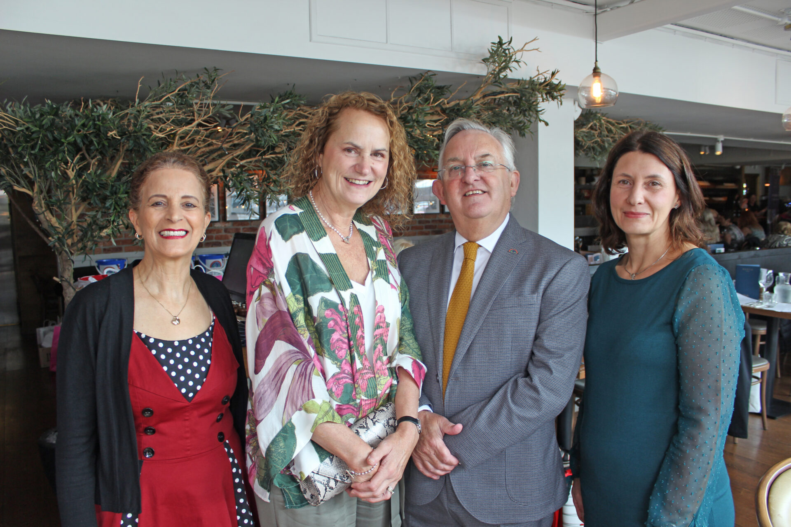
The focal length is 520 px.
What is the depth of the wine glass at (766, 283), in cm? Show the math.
Edge pixels: (766, 268), (767, 307)
Physical span ≈ 35.3 cm
Apparent span = √((767 − 766)² + (307 − 268)²) = 39 px
Distance from the camera = focal length × physical span / apparent span = 520 × 35.3 / 39 = 470.7 cm
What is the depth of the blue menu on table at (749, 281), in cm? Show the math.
Edge pixels: (752, 264), (752, 298)
Physical span ≈ 33.0 cm
Apparent span = 298 − 264 = 34 px
Distance from the camera = focal length × physical span / apparent span = 520 × 33.0 / 34 = 504.7 cm
